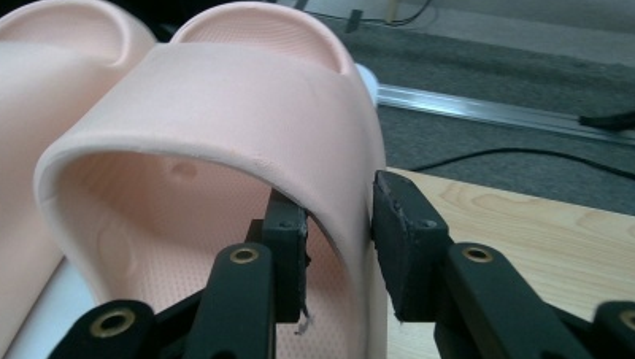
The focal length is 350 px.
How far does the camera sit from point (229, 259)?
70 millimetres

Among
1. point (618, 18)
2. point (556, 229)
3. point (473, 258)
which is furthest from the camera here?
point (618, 18)

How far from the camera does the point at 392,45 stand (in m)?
1.360

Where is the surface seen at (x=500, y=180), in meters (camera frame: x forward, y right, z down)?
(1.053, 0.556, 0.002)

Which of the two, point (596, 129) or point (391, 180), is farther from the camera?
point (596, 129)

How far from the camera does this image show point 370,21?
1438mm

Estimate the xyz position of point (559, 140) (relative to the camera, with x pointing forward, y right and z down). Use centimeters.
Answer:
(111.0, 77.4, -12.5)

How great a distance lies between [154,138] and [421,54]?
1.399 meters

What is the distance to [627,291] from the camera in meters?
0.290

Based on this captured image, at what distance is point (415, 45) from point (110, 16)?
1.347 metres

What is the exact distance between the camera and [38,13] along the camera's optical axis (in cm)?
17.5

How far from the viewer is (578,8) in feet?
3.940

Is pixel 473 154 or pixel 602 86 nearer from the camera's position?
pixel 473 154

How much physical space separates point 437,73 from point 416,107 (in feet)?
0.601

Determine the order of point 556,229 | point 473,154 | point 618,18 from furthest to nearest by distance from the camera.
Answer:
point 618,18 → point 473,154 → point 556,229

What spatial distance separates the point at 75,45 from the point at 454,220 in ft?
1.043

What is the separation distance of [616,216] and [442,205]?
0.157 meters

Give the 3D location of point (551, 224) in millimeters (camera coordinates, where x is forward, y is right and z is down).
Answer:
(321, 217, 42)

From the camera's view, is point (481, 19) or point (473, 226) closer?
point (473, 226)

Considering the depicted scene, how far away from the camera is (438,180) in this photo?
35.1cm

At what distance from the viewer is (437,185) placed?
0.348 meters

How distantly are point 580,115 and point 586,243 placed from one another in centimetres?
108.9

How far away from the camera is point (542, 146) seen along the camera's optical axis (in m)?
1.103
